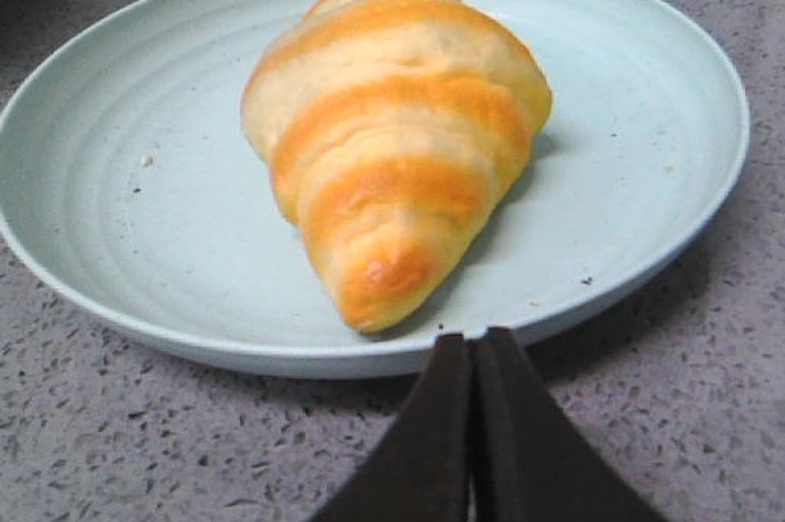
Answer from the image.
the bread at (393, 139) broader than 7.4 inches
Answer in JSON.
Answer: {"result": false}
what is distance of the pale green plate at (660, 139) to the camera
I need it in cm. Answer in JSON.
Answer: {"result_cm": 23}
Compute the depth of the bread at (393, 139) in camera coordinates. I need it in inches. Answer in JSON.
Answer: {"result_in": 7}
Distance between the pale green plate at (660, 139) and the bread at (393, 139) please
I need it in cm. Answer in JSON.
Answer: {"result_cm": 9}
